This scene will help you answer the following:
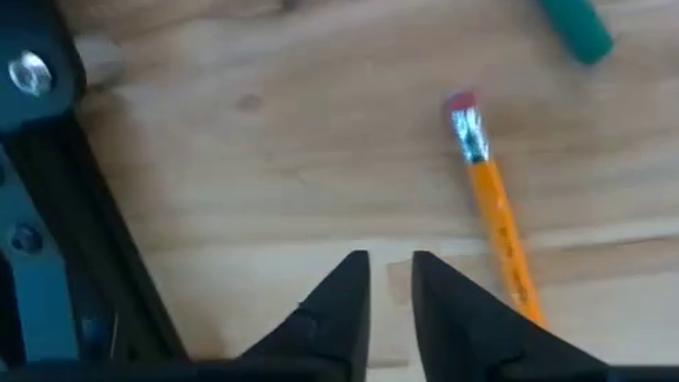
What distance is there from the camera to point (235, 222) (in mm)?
141

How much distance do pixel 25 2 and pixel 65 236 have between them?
6.2cm

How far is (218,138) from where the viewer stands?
129 mm

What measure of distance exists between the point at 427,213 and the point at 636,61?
64mm

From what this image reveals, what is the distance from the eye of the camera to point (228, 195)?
0.14 m

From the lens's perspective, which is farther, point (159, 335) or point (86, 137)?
point (159, 335)

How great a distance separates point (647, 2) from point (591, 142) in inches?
1.33

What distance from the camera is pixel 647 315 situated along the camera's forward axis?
0.432 feet

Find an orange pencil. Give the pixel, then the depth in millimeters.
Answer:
[497,207], 120 millimeters

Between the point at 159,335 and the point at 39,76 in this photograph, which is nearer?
the point at 39,76

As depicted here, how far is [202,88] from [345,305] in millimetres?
77

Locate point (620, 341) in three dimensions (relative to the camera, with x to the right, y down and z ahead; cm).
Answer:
(9.0, 4.8, 13.8)

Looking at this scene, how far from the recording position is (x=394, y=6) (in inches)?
4.17

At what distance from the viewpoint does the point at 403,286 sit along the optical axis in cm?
14.1

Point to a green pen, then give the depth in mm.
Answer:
(559, 0), 97 mm

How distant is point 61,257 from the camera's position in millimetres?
124

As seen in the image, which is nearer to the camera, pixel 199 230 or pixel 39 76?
pixel 39 76

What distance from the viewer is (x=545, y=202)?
12.1cm

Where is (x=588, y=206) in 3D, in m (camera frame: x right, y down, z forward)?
(0.068, 0.004, 0.120)
